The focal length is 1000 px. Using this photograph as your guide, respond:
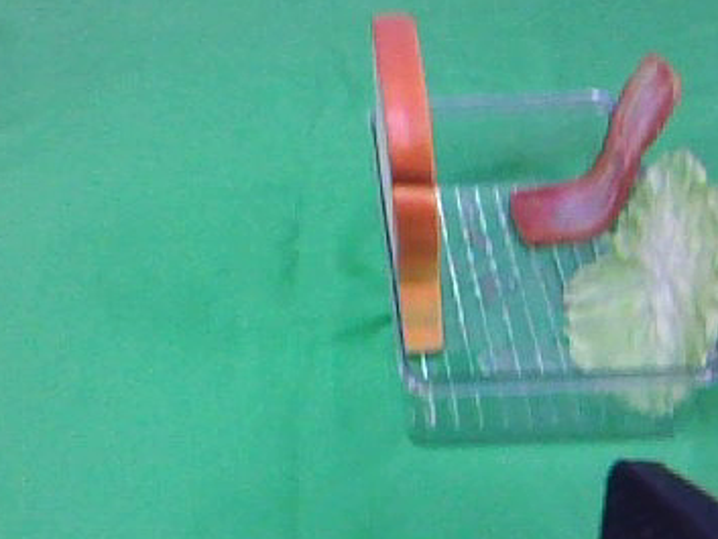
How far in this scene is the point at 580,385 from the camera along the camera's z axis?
1.414ft

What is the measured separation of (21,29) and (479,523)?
1.556 feet

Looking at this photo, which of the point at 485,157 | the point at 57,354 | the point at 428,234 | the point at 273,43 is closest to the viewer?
the point at 428,234

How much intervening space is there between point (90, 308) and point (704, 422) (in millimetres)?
301

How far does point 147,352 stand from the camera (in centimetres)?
49.1

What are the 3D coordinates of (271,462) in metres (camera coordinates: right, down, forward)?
(-0.039, 0.087, 0.448)

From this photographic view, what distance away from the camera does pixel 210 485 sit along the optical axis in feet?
1.444

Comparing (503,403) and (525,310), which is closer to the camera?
(503,403)

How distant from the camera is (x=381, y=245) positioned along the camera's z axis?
0.547m

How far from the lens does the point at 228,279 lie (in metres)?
0.527

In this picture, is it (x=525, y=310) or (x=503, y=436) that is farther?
(x=525, y=310)

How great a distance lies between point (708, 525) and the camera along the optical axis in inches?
4.03

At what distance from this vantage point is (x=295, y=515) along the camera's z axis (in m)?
0.431

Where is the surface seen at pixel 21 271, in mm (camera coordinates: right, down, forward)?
(-181, 1, 528)

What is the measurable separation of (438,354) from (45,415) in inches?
7.47

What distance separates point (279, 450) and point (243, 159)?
0.680 feet

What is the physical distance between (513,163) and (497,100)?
0.042 m

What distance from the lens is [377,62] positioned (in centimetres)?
44.2

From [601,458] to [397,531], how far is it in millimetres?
99

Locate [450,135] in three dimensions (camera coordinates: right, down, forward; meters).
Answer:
(0.050, -0.075, 0.564)

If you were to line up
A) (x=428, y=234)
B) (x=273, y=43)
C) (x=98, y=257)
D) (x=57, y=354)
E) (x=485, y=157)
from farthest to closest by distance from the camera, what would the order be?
(x=273, y=43) → (x=485, y=157) → (x=98, y=257) → (x=57, y=354) → (x=428, y=234)

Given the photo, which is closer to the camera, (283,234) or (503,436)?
(503,436)

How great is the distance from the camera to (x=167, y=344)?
1.621ft
